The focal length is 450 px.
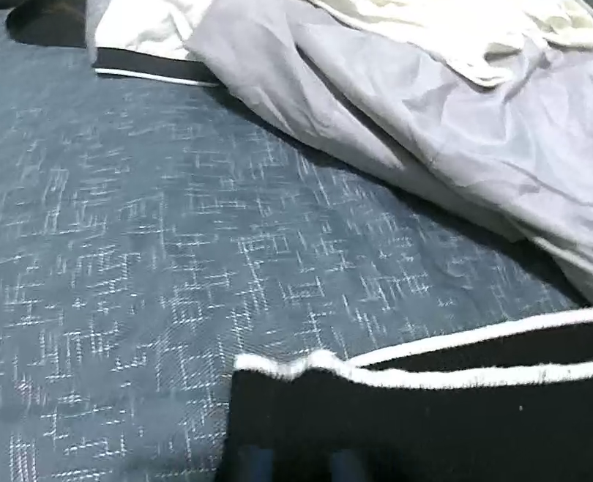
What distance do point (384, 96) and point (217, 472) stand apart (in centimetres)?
19.7

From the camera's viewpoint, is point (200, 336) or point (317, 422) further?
point (200, 336)

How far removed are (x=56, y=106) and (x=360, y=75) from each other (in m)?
0.199

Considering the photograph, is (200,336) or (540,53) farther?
(540,53)

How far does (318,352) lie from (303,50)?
0.579 feet

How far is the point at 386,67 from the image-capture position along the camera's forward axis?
250 mm

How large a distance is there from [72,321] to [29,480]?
0.067 metres

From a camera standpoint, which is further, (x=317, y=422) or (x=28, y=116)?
(x=28, y=116)

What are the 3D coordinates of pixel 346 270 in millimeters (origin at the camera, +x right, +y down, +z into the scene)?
(23, 14, 208)

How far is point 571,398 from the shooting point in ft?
0.480

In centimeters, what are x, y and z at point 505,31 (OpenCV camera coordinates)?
(16.7, -18.2, 31.6)

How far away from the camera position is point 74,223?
0.655 feet

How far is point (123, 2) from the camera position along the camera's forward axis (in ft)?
1.009

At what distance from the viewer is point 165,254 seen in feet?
0.643

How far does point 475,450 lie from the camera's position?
0.128m

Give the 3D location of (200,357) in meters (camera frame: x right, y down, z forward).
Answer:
(-0.036, 0.044, 0.164)

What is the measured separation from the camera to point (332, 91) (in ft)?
0.806

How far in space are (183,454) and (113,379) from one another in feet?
0.128

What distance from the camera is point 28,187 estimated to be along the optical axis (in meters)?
0.213

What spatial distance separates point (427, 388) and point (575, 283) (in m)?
0.139

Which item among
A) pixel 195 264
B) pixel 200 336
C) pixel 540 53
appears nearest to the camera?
pixel 200 336

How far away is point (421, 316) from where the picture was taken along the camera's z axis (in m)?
0.197

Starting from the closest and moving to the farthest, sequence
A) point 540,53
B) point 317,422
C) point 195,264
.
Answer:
1. point 317,422
2. point 195,264
3. point 540,53
